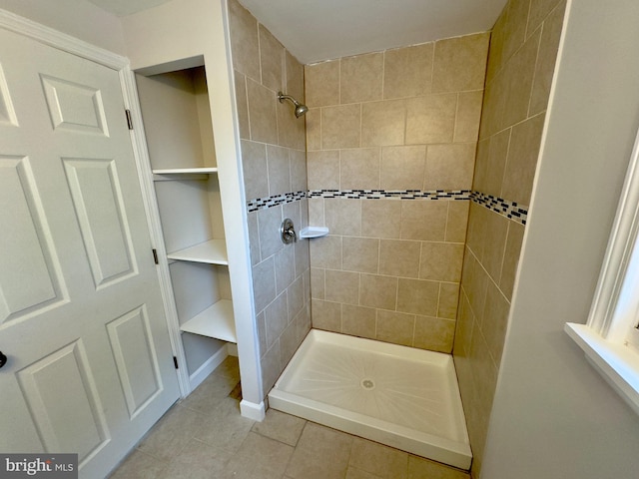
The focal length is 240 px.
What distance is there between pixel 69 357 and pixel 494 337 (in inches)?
71.5

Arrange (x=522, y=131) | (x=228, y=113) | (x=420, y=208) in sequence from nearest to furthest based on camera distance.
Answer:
(x=522, y=131), (x=228, y=113), (x=420, y=208)

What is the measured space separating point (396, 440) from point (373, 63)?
2.27 meters

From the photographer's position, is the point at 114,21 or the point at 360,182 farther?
the point at 360,182

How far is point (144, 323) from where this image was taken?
53.2 inches

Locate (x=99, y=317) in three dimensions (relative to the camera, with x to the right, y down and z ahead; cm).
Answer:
(-103, 37, 114)

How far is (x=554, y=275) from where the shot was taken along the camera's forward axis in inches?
29.3

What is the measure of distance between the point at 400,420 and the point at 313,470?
567 millimetres

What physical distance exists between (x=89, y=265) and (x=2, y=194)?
0.39 metres

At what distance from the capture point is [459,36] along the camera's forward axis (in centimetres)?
141

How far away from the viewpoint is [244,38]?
114 cm

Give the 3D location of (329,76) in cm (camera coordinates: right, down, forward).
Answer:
(7, -114, 169)

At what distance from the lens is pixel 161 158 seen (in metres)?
1.39

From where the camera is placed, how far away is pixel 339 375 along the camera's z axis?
70.1 inches

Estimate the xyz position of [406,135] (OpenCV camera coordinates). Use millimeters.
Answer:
(585, -699, 1625)

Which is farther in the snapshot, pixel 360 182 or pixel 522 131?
pixel 360 182

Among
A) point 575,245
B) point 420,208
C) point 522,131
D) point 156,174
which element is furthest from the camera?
point 420,208

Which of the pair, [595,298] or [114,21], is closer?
[595,298]

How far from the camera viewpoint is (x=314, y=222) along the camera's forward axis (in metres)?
1.97

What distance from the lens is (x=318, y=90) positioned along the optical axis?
174 centimetres

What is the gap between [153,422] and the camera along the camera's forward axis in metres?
1.46

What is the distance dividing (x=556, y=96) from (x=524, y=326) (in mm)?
742

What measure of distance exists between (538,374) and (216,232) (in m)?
1.89
